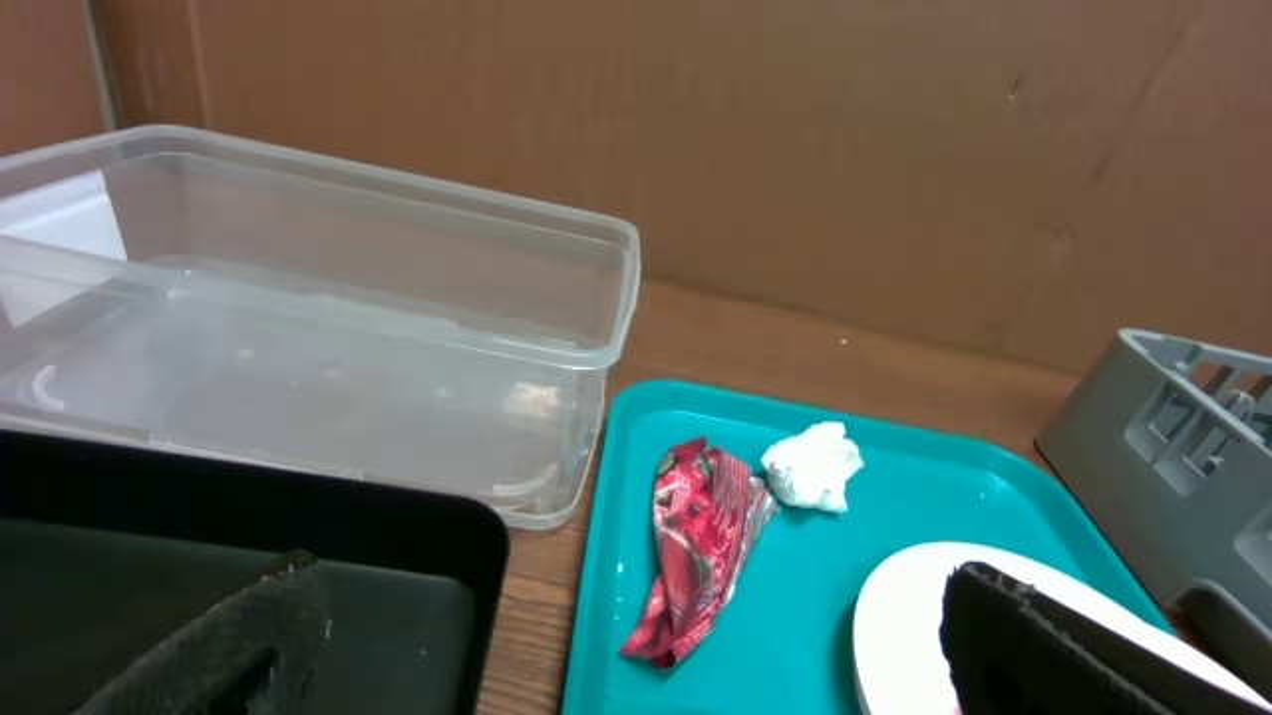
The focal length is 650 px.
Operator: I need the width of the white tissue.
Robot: I'd put it at 5.6 cm.
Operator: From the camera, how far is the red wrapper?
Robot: Somewhere near 33.5 cm.
